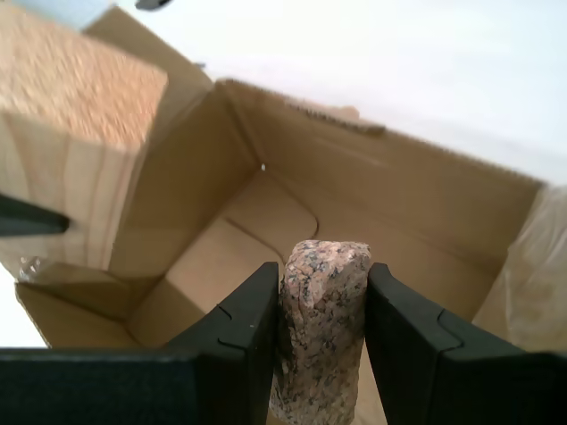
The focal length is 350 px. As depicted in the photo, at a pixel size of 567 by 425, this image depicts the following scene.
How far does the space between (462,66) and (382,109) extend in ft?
0.301

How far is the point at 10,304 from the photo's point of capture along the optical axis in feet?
1.197

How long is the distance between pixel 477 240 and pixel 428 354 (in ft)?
0.597

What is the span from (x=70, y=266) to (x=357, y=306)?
223 mm

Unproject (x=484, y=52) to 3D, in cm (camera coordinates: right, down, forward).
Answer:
(20.4, -16.3, 34.7)

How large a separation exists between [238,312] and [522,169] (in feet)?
0.943

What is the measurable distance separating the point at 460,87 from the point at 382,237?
18.3 centimetres

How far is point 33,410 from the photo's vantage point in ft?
0.121

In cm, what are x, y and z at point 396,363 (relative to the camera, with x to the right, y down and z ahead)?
(2.4, 3.3, 7.4)

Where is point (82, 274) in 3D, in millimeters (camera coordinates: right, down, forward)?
(-145, 45, 250)

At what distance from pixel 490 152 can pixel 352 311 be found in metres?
0.260

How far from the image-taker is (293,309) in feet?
0.296

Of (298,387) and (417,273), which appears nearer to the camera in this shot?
(298,387)

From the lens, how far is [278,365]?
0.096m

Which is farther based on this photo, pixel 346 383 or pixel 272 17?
pixel 272 17

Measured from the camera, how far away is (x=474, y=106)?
31.7cm

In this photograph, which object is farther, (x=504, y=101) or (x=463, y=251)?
(x=504, y=101)

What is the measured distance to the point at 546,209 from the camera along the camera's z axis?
0.452 feet

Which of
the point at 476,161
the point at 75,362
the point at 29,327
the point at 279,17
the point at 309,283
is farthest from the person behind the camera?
the point at 279,17

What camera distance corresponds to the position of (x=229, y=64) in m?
0.480

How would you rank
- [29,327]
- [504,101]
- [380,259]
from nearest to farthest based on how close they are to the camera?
[380,259], [504,101], [29,327]

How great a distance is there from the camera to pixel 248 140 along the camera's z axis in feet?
1.037

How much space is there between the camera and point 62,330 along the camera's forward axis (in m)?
0.212
